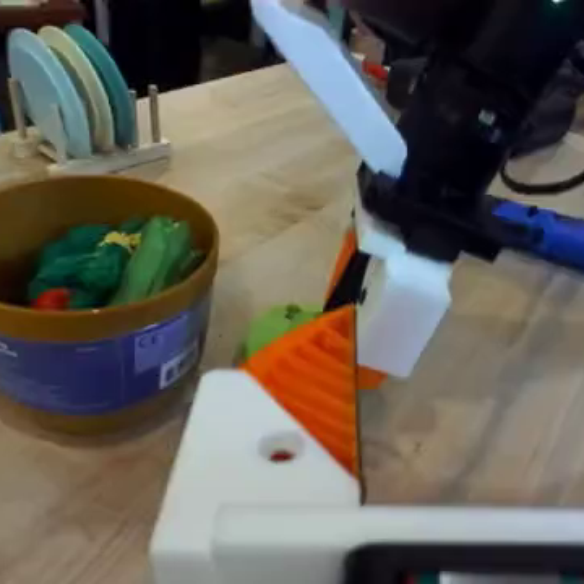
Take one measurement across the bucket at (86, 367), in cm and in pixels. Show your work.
Real size ≈ 15.6 cm
Opposite edges: (77, 177), (77, 433)
Size in pixels = 433 − 177 = 256 px
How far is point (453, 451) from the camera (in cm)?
36.7
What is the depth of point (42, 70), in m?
0.498
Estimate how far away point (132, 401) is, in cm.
31.6
